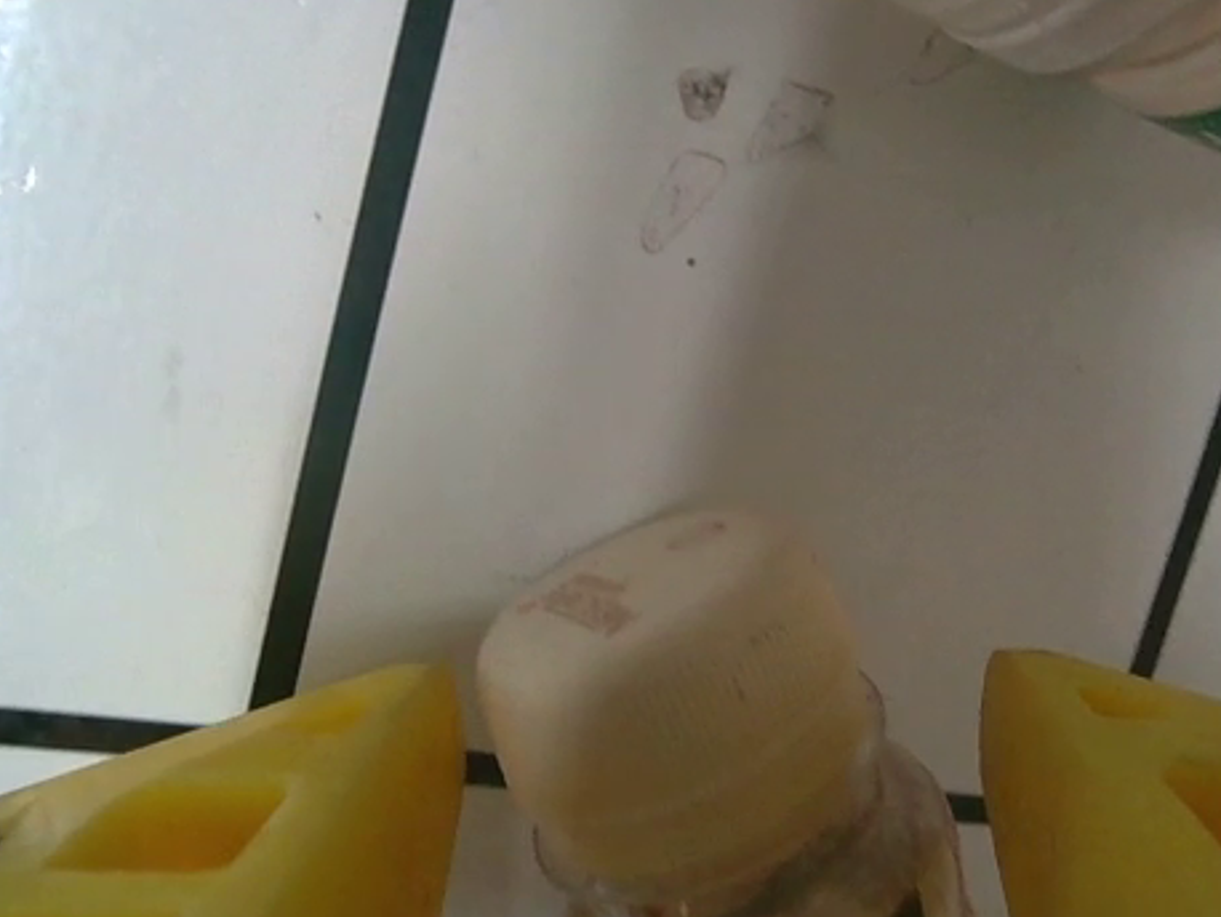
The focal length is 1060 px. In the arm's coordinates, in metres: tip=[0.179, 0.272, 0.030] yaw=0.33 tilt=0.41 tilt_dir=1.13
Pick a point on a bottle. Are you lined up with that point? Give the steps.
Bottle: at (705, 769)
Where the gripper would land: (718, 700)
Gap right in the image ≈ -0.002 m
Gap up in the image ≈ -0.003 m
Image right, in the arm's axes = (cos(yaw), sin(yaw)) = (cos(0.33), sin(0.33)) = (0.946, 0.324)
Image up, in the arm's axes = (-sin(yaw), cos(yaw)) = (-0.324, 0.946)
Move = gap right × image right + gap up × image up = -0.002 × (0.946, 0.324) + (-0.003) × (-0.324, 0.946) = (-0.001, -0.003) m
Goal = tip + move = (0.179, 0.272) + (-0.001, -0.003) = (0.178, 0.269) m
Distance to move = √((-0.001)² + (-0.003)²) = 0.003 m
Lined up (within 0.02 m)? 0.003 < 0.02, so yes
